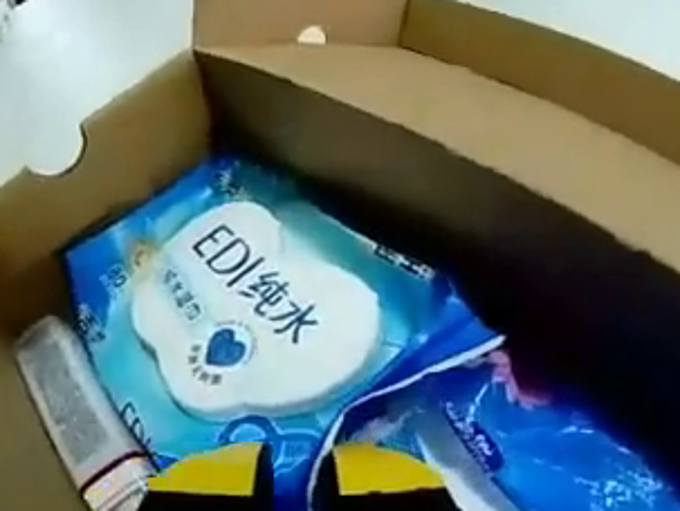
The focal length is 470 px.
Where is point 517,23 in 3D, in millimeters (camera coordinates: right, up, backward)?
(100, 125, -225)

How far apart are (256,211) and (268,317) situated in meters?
0.055

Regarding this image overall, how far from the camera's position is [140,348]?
6.47 inches

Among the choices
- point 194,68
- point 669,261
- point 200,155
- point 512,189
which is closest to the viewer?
point 669,261

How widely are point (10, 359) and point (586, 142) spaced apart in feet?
0.833

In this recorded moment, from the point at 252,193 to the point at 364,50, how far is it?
110 mm

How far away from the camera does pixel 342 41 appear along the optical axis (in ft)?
0.824

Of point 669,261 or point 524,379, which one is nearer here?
point 669,261

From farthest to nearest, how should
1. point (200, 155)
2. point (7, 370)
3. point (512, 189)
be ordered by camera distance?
point (200, 155) > point (7, 370) > point (512, 189)

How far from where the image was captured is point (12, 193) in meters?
0.158

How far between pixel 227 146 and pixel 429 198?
0.385 ft

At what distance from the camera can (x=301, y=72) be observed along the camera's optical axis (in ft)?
0.532

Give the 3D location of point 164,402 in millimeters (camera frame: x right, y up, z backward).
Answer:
(-57, -50, -144)

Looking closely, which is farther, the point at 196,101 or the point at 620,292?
the point at 196,101

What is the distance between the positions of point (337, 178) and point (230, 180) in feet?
0.211

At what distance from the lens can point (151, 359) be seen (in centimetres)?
15.9

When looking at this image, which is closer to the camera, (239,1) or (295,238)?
(295,238)

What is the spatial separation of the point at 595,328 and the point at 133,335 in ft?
0.522

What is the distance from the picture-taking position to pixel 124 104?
0.581 feet

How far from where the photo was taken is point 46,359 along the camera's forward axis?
0.542 feet

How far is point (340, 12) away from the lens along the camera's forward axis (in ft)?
0.788

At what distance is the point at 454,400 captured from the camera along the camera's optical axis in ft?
0.419

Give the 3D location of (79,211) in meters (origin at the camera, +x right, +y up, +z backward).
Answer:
(-0.113, 0.019, -0.183)
